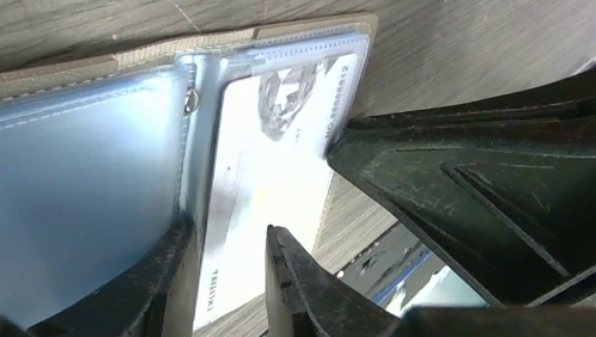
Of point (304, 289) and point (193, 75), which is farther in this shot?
point (193, 75)

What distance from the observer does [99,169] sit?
0.363ft

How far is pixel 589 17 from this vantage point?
0.40 m

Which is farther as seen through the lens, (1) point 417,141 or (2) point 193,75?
(1) point 417,141

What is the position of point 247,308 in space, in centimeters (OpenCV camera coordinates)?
(-2.1, 5.6, 20.5)

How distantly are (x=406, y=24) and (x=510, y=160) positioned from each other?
0.212 ft

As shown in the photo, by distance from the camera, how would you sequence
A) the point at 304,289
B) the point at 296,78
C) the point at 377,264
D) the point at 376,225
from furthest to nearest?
1. the point at 377,264
2. the point at 376,225
3. the point at 296,78
4. the point at 304,289

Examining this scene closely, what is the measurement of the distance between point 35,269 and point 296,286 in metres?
0.06

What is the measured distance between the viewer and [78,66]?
9.7cm

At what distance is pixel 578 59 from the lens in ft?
1.44

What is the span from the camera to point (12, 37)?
86 mm

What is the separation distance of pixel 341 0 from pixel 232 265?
0.09m

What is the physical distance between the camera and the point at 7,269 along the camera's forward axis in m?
0.10

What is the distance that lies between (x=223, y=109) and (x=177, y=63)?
0.02m

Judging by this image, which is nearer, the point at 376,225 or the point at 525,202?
the point at 525,202

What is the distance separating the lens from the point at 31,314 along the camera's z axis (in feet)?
0.37

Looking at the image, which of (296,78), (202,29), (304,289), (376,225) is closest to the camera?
(304,289)

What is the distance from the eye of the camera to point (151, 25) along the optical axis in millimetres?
108

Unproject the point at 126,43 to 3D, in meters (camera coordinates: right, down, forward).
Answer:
(-0.036, -0.026, 0.105)

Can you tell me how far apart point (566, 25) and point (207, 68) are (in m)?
0.32

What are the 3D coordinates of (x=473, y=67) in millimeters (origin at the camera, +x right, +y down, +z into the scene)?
(86, -50, 267)

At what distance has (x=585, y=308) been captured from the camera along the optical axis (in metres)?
0.04

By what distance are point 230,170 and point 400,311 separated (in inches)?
10.44
